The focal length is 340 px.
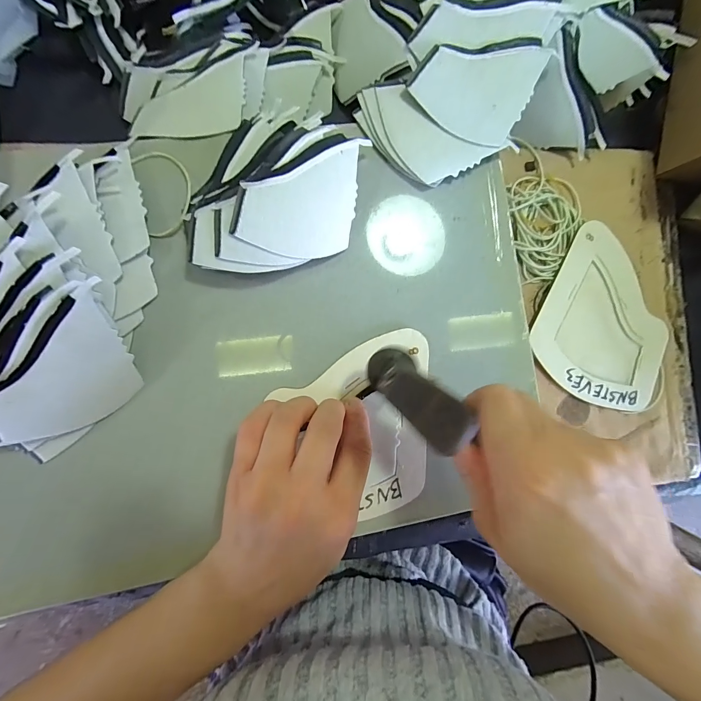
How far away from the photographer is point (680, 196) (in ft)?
0.99

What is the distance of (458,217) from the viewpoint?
253 mm

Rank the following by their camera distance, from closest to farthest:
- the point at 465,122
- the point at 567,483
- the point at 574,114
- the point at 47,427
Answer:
the point at 567,483, the point at 47,427, the point at 465,122, the point at 574,114

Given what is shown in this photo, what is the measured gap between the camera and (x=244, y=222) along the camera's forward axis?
0.21 meters

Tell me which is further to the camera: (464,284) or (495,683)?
(464,284)

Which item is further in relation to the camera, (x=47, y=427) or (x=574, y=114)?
(x=574, y=114)

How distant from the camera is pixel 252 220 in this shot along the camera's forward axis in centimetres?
20.8

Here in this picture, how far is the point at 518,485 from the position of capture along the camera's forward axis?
0.482 feet

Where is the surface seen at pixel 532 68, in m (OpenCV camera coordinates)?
(0.126, -0.196, 0.237)

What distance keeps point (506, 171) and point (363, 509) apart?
0.28 m

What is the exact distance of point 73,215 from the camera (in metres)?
0.20

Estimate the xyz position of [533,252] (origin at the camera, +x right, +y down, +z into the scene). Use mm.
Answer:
(148, -79, 277)

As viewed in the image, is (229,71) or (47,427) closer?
(47,427)

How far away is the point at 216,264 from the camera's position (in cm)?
21.2

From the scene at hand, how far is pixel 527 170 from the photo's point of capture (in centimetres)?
28.1

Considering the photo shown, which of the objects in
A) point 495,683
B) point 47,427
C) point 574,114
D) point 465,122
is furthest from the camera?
point 574,114

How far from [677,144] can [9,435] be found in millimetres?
515

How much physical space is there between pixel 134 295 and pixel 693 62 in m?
0.45

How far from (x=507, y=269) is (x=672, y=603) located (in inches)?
7.88

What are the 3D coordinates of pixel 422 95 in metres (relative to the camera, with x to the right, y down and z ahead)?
(0.049, -0.173, 0.232)

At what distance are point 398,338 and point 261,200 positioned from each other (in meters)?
0.12

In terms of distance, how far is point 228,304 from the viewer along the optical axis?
0.23 m

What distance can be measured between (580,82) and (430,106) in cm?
12.2
